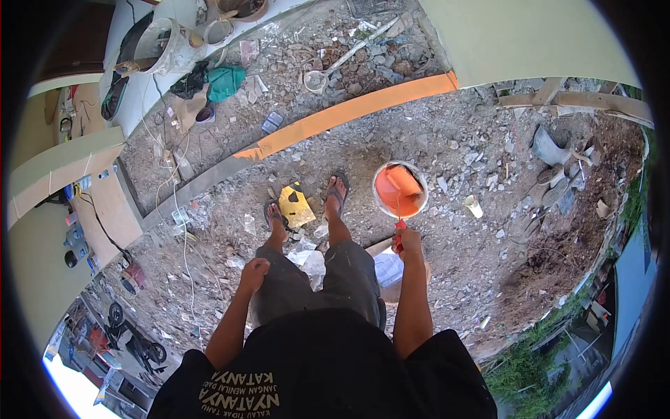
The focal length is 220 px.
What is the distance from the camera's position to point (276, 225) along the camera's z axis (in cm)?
116.7

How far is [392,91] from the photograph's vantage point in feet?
3.328

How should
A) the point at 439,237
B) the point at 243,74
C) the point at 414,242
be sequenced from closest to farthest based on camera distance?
the point at 414,242 < the point at 243,74 < the point at 439,237

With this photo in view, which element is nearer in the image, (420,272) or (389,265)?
(420,272)

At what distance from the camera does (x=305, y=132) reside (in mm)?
1089

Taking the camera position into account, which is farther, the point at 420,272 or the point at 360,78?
the point at 360,78

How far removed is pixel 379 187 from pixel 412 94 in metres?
0.565

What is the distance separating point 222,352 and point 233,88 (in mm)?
1248

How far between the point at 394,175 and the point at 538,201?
3.942ft

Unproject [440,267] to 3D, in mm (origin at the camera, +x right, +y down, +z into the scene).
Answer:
(720, 397, 1340)

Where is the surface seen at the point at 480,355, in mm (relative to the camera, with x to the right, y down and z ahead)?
(2342, 2378, 2332)

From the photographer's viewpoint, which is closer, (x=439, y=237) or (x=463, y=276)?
(x=439, y=237)

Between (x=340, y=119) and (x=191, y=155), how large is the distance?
40.31 inches

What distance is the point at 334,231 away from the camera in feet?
3.169

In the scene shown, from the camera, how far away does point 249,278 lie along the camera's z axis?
1.766ft

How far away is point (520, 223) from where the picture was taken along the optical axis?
3.843 ft

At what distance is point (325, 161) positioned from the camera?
1.176 m

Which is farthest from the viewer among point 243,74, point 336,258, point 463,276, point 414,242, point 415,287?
point 463,276

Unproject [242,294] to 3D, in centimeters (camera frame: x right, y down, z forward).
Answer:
(-24.7, 21.7, 48.6)

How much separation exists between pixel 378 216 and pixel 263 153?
0.752m

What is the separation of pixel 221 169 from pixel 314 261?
82.5 centimetres

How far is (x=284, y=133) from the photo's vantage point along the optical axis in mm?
1071

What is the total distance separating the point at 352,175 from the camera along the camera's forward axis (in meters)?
1.184
